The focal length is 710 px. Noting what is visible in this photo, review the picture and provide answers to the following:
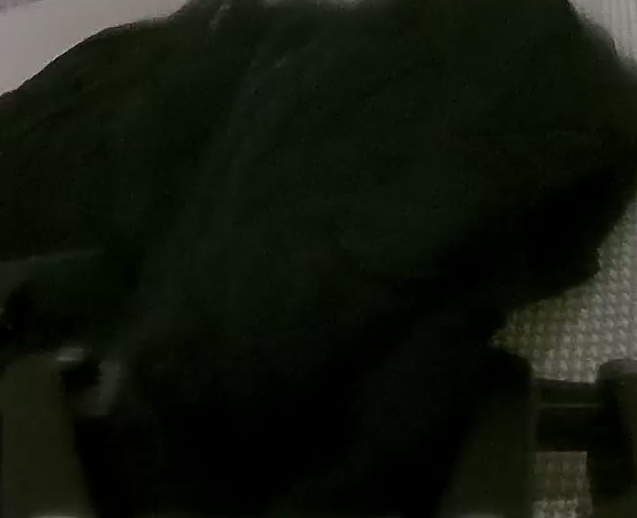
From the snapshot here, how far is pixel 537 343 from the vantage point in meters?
0.165

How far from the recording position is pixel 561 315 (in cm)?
16.7

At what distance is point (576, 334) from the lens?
162 millimetres

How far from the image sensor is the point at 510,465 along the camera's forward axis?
2.80 inches

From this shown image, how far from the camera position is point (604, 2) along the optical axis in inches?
9.38

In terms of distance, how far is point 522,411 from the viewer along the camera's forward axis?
3.27 inches

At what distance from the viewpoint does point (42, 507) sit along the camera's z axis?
6.2 cm

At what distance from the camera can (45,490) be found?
6.5 cm

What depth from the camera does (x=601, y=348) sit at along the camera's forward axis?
0.156 meters
